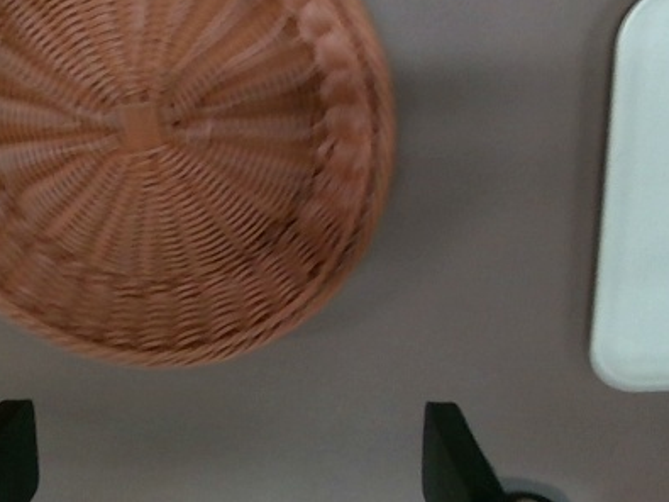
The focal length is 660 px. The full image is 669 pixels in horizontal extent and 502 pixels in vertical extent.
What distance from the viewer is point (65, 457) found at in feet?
1.690

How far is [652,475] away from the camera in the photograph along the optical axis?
515mm

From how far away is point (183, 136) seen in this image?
394 millimetres

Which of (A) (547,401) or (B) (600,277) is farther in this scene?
(A) (547,401)

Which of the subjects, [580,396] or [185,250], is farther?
[580,396]

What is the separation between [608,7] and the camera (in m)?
0.377

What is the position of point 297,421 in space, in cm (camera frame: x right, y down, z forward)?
(-2.9, 12.5, 49.8)

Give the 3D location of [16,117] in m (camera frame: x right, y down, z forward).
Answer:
(-0.200, -0.083, 0.392)

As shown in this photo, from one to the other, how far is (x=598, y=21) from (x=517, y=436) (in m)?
0.293

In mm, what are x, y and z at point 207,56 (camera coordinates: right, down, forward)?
(-75, -114, 375)

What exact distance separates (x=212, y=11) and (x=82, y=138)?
0.115 m

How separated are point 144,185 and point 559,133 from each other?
259mm

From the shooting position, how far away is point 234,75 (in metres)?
0.380

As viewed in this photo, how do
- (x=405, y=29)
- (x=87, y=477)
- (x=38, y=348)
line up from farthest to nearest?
(x=87, y=477) > (x=38, y=348) > (x=405, y=29)

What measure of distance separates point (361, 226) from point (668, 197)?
20.0 centimetres

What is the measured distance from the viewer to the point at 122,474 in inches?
20.50

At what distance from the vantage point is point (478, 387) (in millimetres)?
484

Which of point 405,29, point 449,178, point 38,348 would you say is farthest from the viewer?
point 38,348

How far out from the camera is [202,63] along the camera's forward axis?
0.377 metres

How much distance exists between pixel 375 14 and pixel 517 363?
258 millimetres

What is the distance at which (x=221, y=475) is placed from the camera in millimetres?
520

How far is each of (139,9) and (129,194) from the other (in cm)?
11.6

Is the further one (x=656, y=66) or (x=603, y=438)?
(x=603, y=438)
